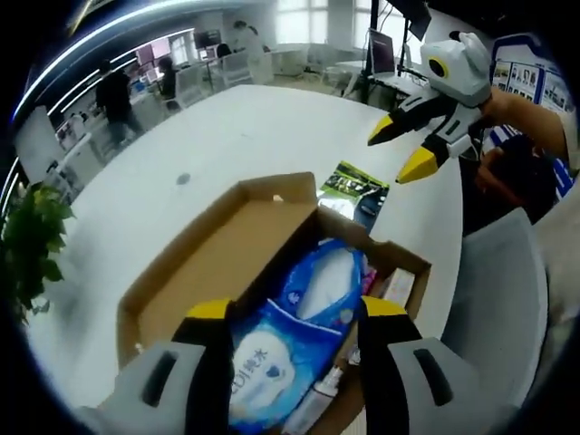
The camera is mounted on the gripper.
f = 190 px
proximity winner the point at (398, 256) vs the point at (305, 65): point at (398, 256)
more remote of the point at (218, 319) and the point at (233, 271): point at (233, 271)
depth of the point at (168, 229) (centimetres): 31.1
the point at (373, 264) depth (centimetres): 22.6
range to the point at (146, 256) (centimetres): 27.3
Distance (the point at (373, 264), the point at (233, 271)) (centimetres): 17.1
